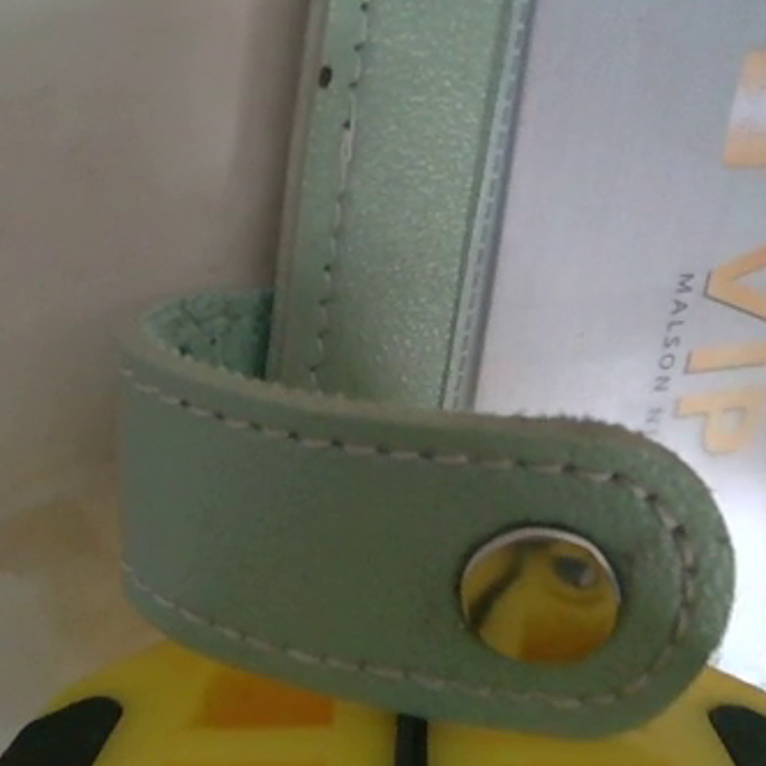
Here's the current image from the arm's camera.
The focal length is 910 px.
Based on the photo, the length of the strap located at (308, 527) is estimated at 0.040 m.
